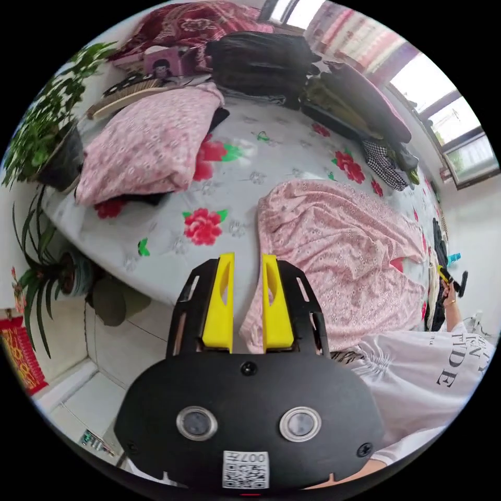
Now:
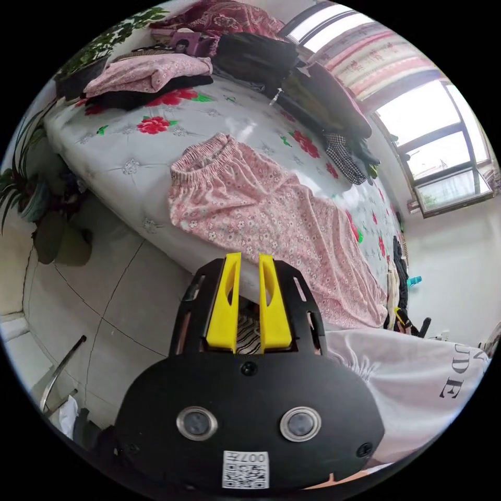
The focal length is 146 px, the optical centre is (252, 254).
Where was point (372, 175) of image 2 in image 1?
[414, 181]
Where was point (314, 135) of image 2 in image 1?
[352, 146]
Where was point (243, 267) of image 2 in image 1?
hidden
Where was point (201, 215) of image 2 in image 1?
hidden
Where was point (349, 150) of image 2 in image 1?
[391, 161]
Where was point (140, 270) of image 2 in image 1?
hidden
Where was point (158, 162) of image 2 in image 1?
[238, 283]
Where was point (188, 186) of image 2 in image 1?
hidden
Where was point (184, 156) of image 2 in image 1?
hidden
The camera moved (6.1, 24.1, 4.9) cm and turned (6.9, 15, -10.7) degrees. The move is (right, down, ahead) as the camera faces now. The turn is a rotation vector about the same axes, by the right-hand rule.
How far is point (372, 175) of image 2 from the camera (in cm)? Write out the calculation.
In image 1: (414, 181)
Lens distortion: too large to triangulate
Depth by eye ≈ 48.5 cm
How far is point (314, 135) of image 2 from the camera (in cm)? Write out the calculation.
In image 1: (352, 146)
Lens distortion: too large to triangulate
Depth by eye ≈ 52.4 cm
